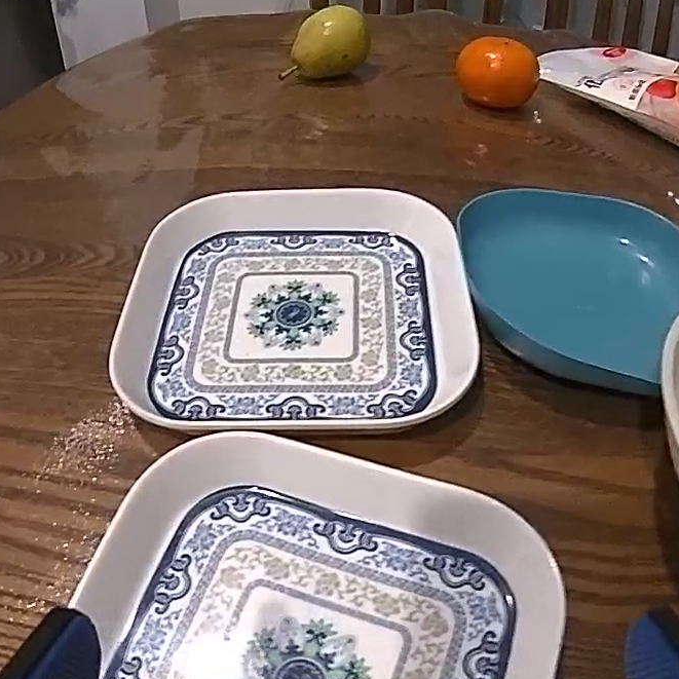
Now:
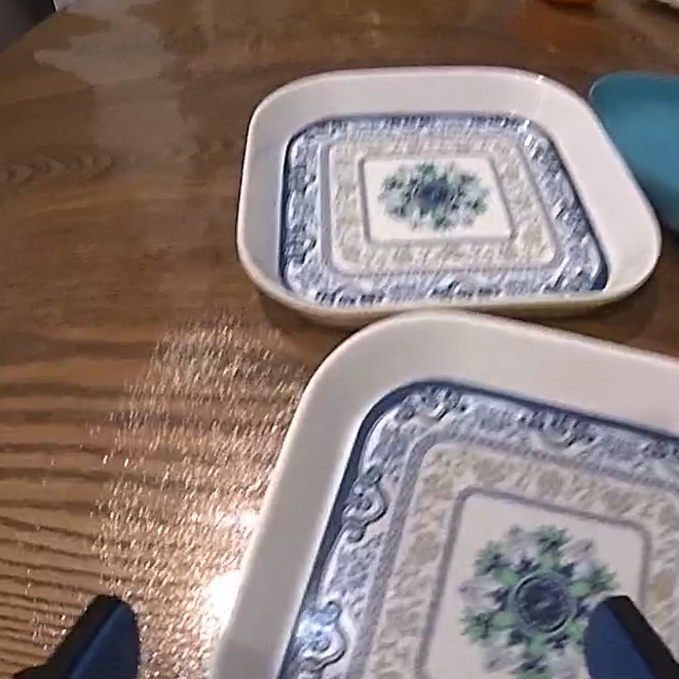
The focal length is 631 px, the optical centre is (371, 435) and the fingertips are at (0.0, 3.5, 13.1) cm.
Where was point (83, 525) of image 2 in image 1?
out of view
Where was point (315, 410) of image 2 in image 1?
[139, 505]
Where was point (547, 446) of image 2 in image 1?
[332, 551]
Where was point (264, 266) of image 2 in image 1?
[131, 376]
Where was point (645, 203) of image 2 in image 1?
[477, 330]
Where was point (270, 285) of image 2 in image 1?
[129, 395]
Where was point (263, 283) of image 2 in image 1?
[122, 393]
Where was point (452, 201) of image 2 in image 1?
[308, 320]
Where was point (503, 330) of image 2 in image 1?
[304, 449]
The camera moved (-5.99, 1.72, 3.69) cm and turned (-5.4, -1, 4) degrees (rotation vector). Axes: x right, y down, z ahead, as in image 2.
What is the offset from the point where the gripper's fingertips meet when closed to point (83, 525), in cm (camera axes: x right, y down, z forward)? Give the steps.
Same point in image 1: out of view, so can't triangulate
Depth by eye ~ 17.4 cm
Right of the camera ~ -8.6 cm
Down from the camera ~ 2.7 cm
From the fingertips = (right, down, depth) - fingertips = (-8.6, 2.7, 17.4) - (0.0, 3.5, 13.1) = (-8.6, -0.8, 4.3) cm
If I closed now, would that point be between the fingertips? no
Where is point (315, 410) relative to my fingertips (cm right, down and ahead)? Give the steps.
Same point in image 1: (139, 505)
Lens distortion: too large to triangulate
Depth by eye ~ 17.8 cm
Right of the camera = (x - centre x) * depth / focal length = (315 - 371) * 17.8 / 631 = -1.6 cm
Down from the camera = (y - centre y) * depth / focal length = (410 - 435) * 17.8 / 631 = -0.7 cm
From the fingertips = (right, down, depth) - fingertips = (-1.6, -0.7, 17.8) - (0.0, 3.5, 13.1) = (-1.6, -4.2, 4.7) cm
If I closed now, would that point be between the fingertips? no
